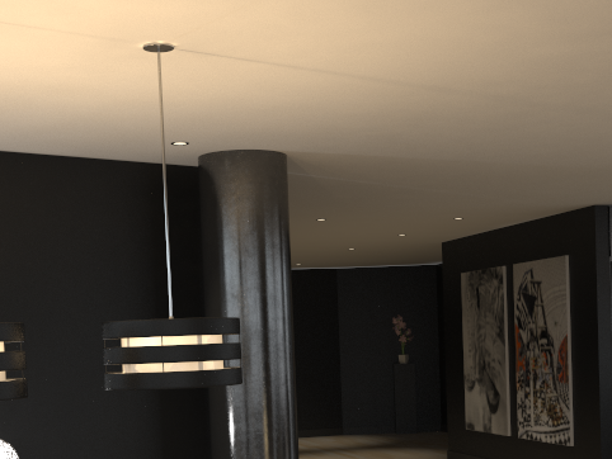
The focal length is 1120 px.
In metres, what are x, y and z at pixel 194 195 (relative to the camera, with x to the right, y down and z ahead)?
(-0.72, -0.21, 7.40)

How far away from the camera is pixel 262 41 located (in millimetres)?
4487

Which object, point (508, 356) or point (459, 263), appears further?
point (459, 263)

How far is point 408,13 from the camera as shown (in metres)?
4.18

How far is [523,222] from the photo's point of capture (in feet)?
39.0

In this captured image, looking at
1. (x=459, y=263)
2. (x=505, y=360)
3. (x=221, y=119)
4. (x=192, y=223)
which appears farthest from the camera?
(x=459, y=263)

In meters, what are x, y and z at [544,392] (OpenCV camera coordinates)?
(2.44, 1.66, 11.32)

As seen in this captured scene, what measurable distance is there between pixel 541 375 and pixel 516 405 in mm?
758

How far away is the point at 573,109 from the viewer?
6.03 meters

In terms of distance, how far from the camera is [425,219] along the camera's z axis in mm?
11342

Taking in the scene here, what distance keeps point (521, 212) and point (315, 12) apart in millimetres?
7158

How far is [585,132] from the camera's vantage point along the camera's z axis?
6716mm

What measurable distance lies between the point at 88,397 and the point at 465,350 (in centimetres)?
725

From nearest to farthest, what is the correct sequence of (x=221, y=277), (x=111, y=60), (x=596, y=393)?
(x=111, y=60)
(x=221, y=277)
(x=596, y=393)

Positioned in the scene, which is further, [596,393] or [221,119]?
[596,393]

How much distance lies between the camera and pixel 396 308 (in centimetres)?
1829

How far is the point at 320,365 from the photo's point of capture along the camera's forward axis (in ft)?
59.5

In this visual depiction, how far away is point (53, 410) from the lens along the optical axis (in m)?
6.63

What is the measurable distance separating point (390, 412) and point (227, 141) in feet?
40.0

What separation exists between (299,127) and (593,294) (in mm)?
5162

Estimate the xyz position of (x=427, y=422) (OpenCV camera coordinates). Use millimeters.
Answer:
(1986, 3150, 18090)

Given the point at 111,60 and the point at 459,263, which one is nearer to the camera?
the point at 111,60

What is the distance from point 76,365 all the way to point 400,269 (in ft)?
39.2
